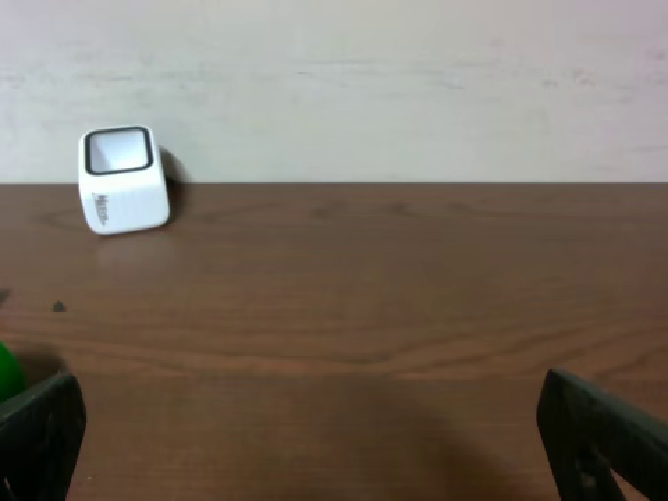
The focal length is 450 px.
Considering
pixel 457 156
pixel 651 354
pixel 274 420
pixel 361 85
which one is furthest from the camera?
pixel 457 156

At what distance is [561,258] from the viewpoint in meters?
0.46

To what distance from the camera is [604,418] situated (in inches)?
3.13

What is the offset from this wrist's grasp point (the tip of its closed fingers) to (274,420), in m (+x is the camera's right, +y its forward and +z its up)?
(-0.032, 0.193, -0.075)

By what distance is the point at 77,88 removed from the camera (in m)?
0.54

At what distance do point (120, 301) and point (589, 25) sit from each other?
0.57 meters

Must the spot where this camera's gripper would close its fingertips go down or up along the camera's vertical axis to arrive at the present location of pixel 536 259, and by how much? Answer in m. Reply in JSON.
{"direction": "up", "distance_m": 0.026}

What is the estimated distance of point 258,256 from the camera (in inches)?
17.72

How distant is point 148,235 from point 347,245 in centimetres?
21.7

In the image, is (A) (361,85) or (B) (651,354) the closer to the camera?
(B) (651,354)

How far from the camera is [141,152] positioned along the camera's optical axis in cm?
49.5

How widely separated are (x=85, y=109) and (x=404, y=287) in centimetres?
45.4

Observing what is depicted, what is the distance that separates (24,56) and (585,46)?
65.5 centimetres

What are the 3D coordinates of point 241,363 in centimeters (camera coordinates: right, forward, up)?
(-6.8, 32.8, -8.3)

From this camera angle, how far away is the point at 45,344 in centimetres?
33.9

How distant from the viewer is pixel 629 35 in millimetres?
519

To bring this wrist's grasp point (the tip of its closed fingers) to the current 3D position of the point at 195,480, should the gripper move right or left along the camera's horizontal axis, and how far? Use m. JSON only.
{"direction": "left", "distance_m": 0.072}

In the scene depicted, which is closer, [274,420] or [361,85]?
[274,420]

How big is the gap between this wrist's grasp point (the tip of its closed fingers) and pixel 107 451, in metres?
0.23

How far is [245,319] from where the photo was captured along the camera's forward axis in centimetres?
37.0

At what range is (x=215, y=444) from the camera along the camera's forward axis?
0.27 metres

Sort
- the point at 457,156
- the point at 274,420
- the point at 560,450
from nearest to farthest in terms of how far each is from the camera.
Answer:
the point at 560,450 < the point at 274,420 < the point at 457,156

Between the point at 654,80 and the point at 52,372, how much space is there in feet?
2.25

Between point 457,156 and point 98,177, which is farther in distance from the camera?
point 457,156

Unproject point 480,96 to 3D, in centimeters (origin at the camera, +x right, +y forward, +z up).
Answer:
(17.5, 55.2, 18.4)

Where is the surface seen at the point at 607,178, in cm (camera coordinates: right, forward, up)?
(35.7, 61.2, 9.4)

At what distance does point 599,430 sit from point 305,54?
51.7cm
